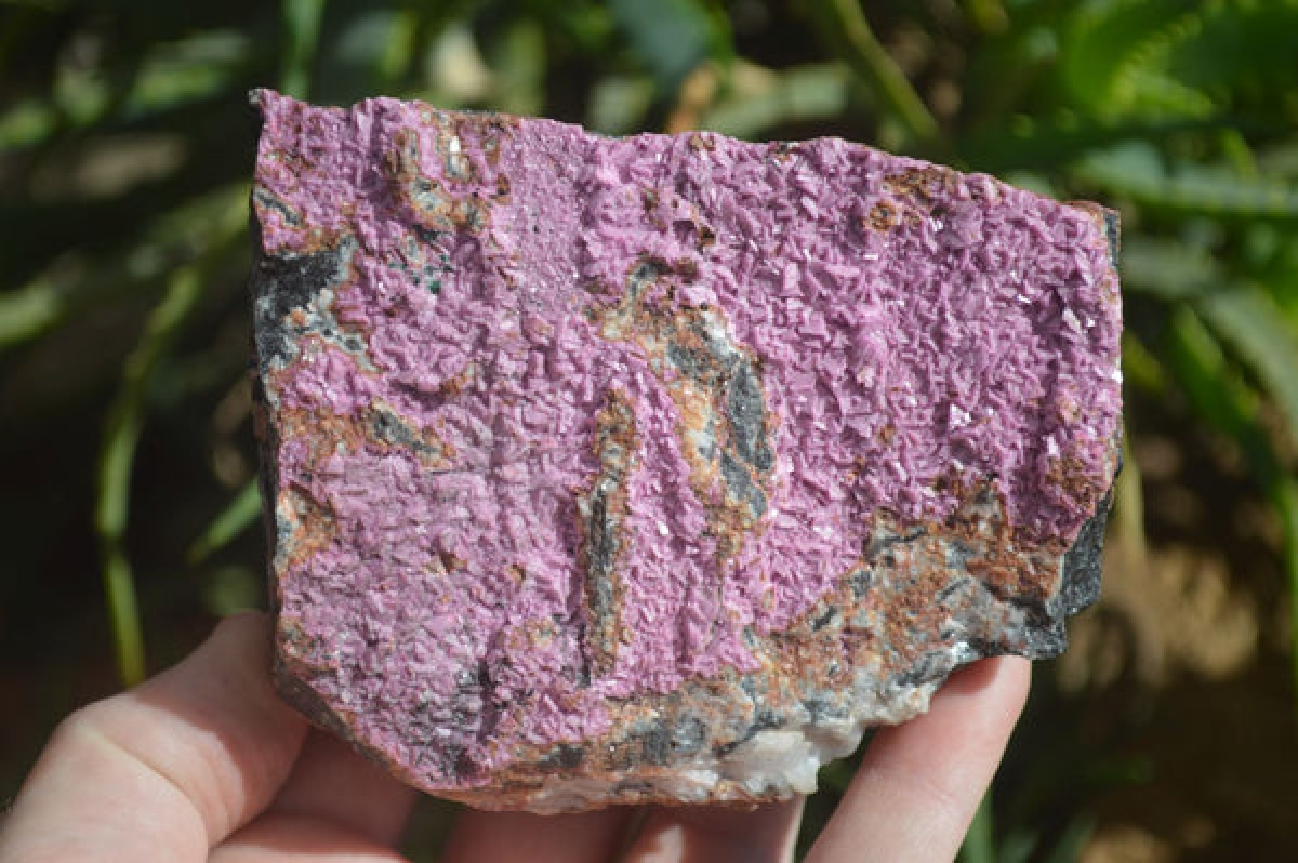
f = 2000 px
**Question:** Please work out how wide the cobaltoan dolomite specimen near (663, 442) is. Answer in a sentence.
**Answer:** To fit around the cobaltoan dolomite specimen near (663, 442), the fingers should spread 0.105 m.

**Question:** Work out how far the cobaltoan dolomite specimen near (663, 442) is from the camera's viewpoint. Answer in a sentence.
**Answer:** Judging by eye, the cobaltoan dolomite specimen near (663, 442) is 0.248 m from the camera.

